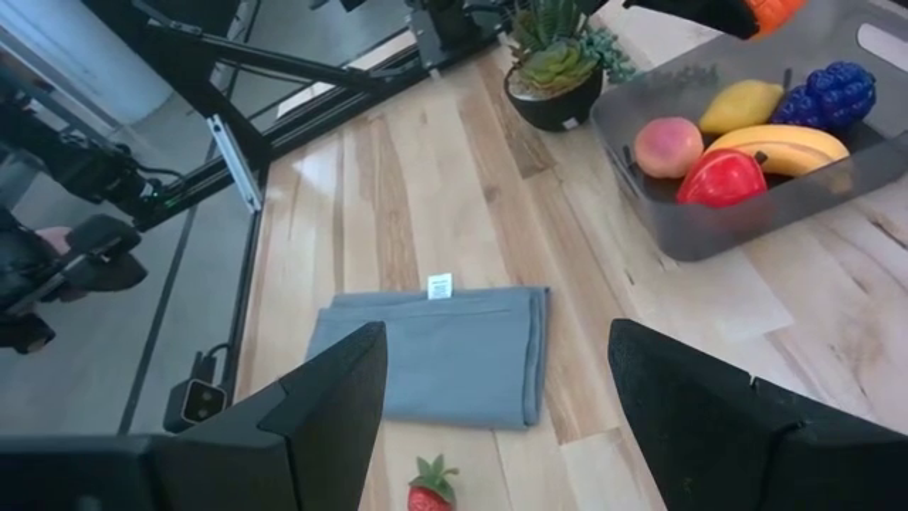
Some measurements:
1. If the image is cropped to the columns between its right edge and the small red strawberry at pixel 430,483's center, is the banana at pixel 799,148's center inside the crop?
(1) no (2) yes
(2)
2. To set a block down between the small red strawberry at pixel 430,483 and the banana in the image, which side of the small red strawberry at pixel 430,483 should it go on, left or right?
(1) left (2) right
(2)
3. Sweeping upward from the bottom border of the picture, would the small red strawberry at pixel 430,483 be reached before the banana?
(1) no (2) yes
(2)
